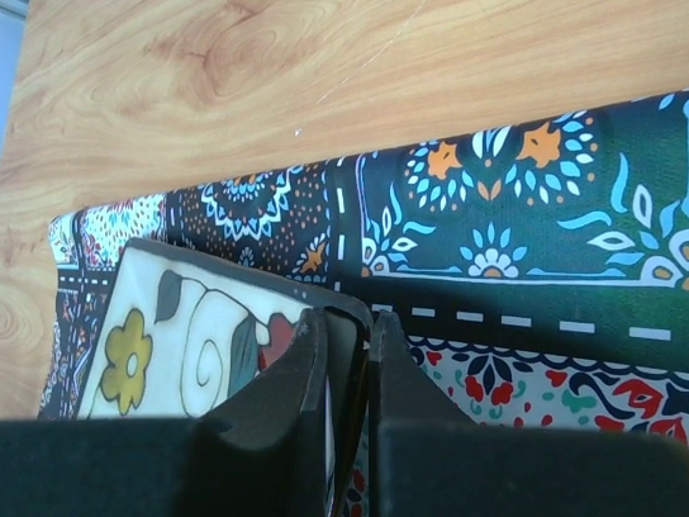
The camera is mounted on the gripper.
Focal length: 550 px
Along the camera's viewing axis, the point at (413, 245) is 0.16 meters out.
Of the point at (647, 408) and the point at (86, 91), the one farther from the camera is the point at (86, 91).
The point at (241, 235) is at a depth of 0.24 meters.
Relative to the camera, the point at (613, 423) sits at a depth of 0.11 meters.
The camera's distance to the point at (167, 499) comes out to 0.03 meters.
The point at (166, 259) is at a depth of 0.25 meters.
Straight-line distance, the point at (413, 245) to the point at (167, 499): 0.13 meters.
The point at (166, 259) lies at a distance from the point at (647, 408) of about 0.21 meters.
